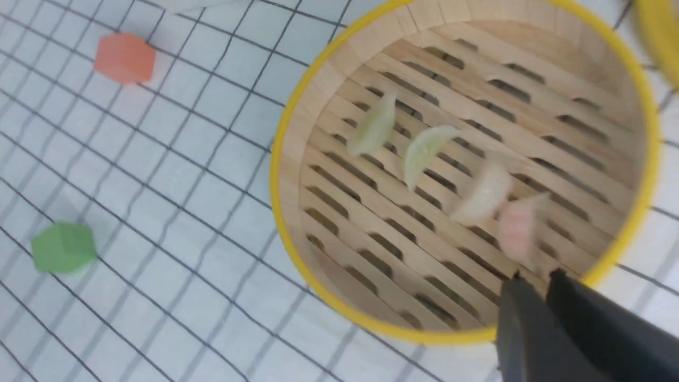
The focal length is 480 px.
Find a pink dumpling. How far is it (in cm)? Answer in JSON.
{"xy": [517, 231], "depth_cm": 27.3}
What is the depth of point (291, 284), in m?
0.35
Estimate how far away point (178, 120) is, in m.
0.42
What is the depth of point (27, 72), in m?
0.53
